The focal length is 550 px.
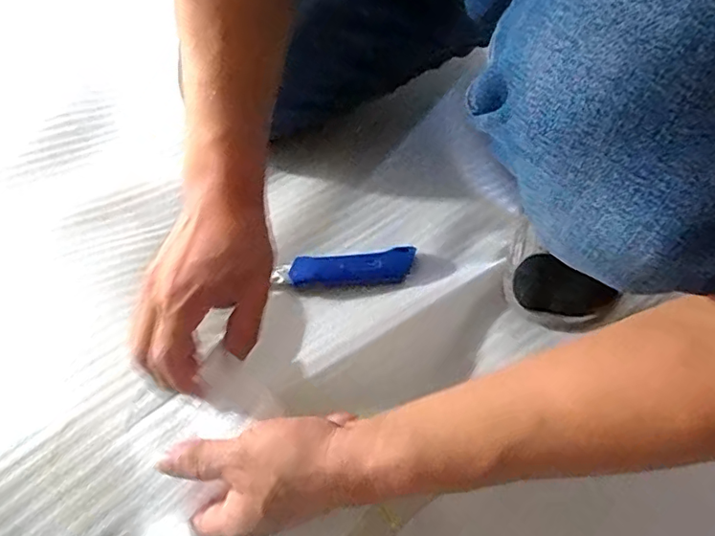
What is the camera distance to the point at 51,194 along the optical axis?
1086 millimetres

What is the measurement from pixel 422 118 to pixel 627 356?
45.3 centimetres

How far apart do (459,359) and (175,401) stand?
244mm

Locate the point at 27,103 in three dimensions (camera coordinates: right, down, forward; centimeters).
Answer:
(-61.5, -30.6, 100.4)

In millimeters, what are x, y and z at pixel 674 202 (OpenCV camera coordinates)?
(100, -21, 175)

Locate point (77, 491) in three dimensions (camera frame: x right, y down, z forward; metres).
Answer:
(-0.196, 0.156, 0.378)

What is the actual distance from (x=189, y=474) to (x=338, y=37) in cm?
39.6

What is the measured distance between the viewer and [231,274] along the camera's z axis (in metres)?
0.356

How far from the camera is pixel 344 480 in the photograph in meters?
0.301

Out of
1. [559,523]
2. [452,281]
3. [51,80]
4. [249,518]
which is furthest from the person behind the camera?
[51,80]

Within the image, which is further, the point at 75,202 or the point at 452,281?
the point at 75,202

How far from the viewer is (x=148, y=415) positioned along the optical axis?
1.300 feet

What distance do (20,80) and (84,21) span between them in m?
0.160

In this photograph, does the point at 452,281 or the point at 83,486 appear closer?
the point at 83,486

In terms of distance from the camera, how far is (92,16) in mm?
997

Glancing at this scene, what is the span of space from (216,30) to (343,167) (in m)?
0.279

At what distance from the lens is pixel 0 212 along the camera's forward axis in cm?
103.0

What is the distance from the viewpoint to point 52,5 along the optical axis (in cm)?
95.8

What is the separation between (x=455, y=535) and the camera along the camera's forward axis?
0.422 metres

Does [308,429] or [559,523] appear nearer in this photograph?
[308,429]

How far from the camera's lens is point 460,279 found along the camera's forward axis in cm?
54.3

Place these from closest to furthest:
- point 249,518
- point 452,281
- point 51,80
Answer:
1. point 249,518
2. point 452,281
3. point 51,80

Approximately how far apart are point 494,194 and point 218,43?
0.357 meters
